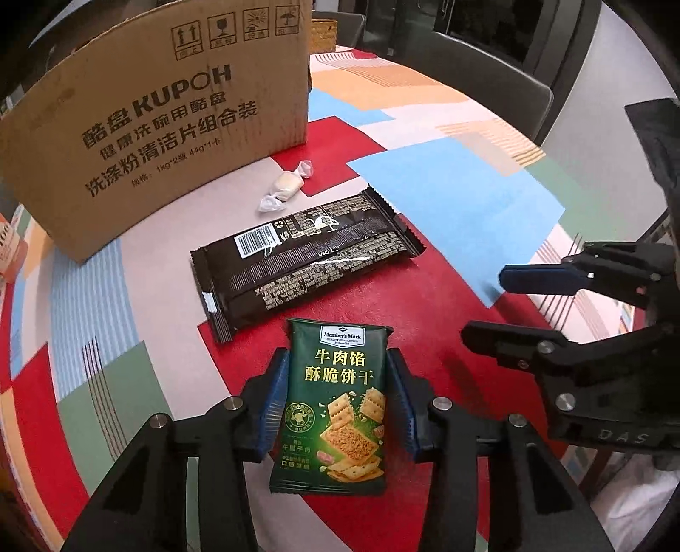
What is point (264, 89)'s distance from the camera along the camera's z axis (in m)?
0.139

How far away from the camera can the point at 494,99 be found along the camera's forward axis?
376mm

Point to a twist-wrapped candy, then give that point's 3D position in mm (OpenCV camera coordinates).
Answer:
(287, 187), at (-34, -70, 170)

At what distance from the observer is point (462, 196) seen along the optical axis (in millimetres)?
194

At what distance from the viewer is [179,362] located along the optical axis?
12.1cm

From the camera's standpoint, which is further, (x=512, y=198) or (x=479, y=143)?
(x=479, y=143)

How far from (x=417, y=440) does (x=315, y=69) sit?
51.9cm

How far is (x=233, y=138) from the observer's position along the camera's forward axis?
160 mm

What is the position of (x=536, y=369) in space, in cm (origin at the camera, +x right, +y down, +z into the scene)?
(7.9, 3.2, 7.8)

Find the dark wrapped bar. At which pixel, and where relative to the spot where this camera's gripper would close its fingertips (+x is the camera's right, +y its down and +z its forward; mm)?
(306, 263), offset (-16, -48, 5)

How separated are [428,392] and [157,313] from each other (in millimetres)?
151

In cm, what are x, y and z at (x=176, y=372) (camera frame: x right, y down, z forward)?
(-8.8, 4.5, 11.8)

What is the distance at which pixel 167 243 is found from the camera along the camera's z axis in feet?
0.505

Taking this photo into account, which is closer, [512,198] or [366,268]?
[366,268]

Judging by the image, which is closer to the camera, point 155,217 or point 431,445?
point 431,445

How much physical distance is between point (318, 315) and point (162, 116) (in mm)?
160

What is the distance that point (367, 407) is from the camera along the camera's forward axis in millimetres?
104

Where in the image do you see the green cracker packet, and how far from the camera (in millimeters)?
(334, 404), 104 millimeters

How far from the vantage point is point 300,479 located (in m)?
0.089

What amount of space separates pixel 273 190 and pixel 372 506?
201 millimetres
